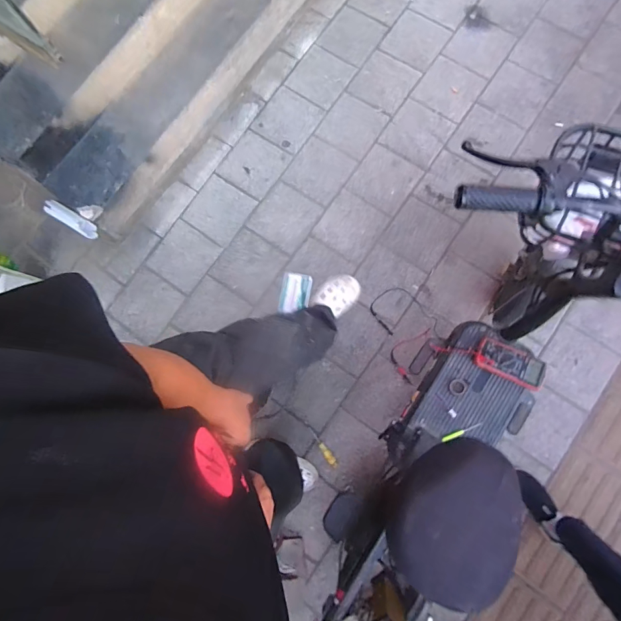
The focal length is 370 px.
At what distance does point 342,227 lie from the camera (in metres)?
1.38

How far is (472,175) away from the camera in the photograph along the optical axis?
1349mm

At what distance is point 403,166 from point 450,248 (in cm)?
35.6

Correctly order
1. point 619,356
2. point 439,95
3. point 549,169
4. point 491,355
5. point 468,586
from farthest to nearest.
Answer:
point 439,95 → point 619,356 → point 491,355 → point 468,586 → point 549,169

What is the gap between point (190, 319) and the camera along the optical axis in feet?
4.40

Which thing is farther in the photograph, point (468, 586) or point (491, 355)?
point (491, 355)

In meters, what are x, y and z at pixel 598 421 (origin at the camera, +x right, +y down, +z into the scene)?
(1.009, 0.390, 1.298)

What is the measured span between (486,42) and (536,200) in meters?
1.44

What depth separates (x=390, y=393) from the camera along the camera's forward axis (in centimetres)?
130.7

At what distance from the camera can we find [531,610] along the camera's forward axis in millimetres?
1441

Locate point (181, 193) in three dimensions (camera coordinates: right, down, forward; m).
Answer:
(-0.478, -0.434, 1.374)

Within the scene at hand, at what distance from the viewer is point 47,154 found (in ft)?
3.85

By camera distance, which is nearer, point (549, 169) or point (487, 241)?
point (549, 169)

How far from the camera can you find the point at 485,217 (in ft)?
4.38

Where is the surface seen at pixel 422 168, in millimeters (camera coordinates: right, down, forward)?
(422, -531, 1388)

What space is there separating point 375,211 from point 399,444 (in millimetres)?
816

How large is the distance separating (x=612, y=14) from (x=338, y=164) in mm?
1325

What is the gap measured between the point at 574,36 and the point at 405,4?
68.8 centimetres

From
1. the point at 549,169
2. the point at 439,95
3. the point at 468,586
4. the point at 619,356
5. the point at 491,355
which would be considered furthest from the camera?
the point at 439,95

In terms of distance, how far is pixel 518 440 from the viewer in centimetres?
129.8

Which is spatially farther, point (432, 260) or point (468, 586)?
point (432, 260)

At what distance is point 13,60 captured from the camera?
1107 mm

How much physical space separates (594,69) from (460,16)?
22.28 inches
